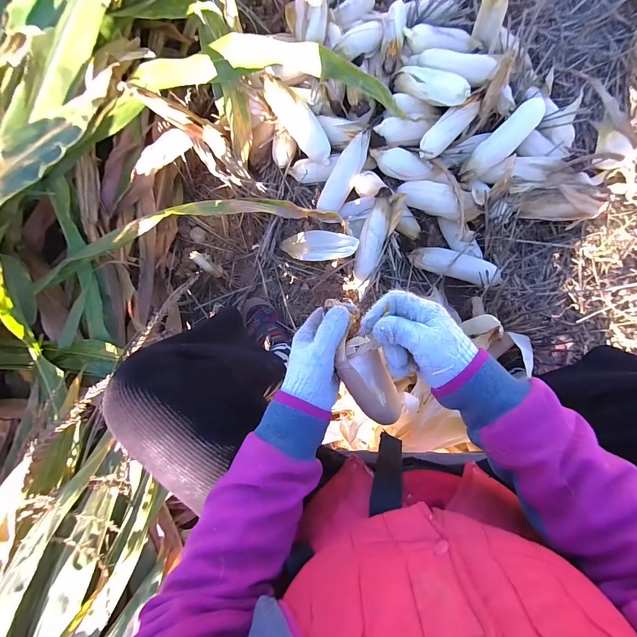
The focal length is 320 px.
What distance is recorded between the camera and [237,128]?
78.0 cm

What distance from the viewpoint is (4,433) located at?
633 mm

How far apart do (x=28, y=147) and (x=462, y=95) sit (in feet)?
2.81

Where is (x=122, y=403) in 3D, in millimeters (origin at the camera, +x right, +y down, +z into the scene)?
(-209, 91, 344)

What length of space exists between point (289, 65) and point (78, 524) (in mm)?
1024

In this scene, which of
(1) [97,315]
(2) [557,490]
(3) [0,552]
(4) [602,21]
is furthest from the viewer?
(4) [602,21]

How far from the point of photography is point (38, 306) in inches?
26.75

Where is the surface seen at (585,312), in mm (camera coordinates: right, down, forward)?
(612, -15, 738)

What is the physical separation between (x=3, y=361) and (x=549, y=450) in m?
0.94

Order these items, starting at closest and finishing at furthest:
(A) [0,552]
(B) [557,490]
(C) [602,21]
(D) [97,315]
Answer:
1. (B) [557,490]
2. (A) [0,552]
3. (D) [97,315]
4. (C) [602,21]

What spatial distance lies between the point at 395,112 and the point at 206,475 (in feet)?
2.71

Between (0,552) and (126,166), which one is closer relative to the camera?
(0,552)

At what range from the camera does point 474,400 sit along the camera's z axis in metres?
0.32

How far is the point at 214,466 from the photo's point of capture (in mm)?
368

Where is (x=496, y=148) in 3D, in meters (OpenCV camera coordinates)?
(0.415, -0.396, 0.751)

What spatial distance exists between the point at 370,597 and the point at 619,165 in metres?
1.00

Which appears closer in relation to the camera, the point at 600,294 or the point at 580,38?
the point at 600,294

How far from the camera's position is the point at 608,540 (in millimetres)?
257

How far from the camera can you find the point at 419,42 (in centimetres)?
77.9

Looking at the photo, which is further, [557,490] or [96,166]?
[96,166]

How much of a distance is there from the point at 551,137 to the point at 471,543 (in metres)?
0.91

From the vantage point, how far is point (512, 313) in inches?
25.22

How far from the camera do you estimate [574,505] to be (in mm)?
270
